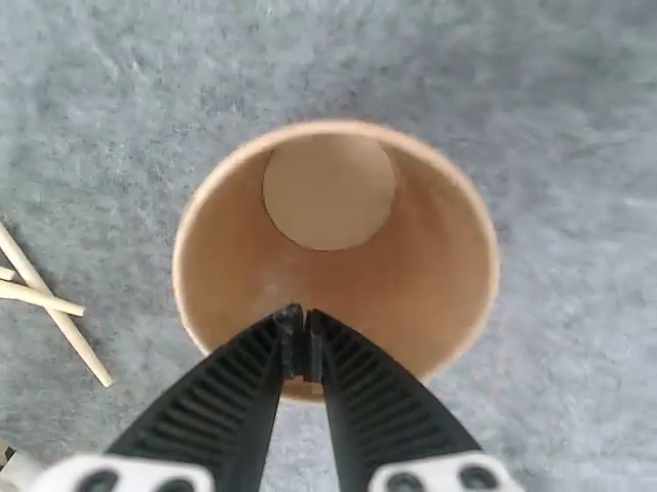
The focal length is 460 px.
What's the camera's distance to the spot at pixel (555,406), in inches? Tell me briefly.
Looking through the camera, the spot at pixel (555,406) is about 9.6 inches away.
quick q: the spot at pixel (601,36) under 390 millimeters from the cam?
yes
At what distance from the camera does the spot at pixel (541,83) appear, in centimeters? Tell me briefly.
In this image, the depth of the spot at pixel (541,83) is roughly 17.7 centimeters.
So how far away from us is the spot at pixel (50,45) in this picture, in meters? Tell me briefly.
Seen from the camera, the spot at pixel (50,45) lies at a depth of 0.168 meters.
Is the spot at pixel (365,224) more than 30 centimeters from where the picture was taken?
no
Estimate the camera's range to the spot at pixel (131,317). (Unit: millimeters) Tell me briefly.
From the viewpoint of this photo, the spot at pixel (131,317) is 213 millimeters away.
